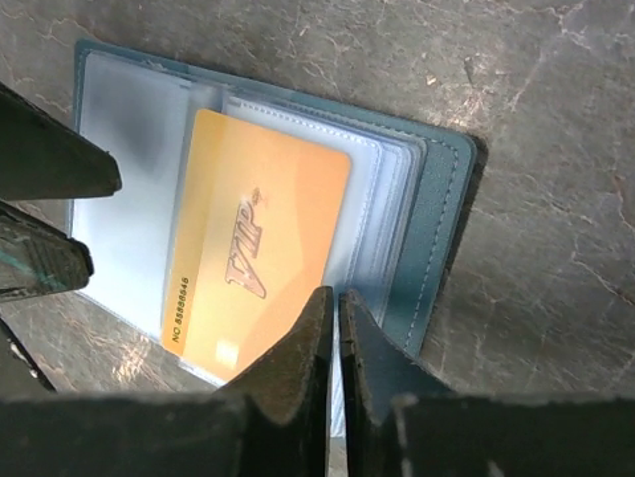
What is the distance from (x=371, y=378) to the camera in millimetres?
84

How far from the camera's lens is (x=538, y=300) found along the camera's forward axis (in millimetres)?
132

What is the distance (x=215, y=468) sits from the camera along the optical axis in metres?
0.032

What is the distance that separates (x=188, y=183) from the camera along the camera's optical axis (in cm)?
17.7

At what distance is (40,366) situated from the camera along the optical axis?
0.264 m

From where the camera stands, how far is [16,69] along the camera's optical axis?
0.781 feet

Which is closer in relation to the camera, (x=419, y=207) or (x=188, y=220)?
(x=419, y=207)

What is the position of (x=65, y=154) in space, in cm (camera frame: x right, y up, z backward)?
(-8.1, 2.7, -16.9)

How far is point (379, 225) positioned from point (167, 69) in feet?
0.320

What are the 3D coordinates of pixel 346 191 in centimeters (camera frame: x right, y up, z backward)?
(0.8, 1.3, -14.5)

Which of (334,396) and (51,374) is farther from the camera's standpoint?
(51,374)

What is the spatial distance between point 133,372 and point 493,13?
7.61 inches

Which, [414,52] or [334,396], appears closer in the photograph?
[334,396]

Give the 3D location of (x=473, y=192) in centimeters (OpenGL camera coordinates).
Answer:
(4.2, 1.2, -13.7)

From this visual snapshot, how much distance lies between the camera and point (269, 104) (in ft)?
0.517

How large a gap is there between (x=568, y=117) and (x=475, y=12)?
0.036 metres

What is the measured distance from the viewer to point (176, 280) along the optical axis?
0.606ft

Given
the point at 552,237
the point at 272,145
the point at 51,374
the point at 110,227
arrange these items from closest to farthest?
the point at 552,237 → the point at 272,145 → the point at 110,227 → the point at 51,374

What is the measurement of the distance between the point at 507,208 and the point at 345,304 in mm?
49

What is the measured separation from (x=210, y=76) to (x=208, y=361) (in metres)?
0.097

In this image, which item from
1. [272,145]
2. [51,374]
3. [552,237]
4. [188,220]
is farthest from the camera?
[51,374]

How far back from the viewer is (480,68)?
13.2 cm
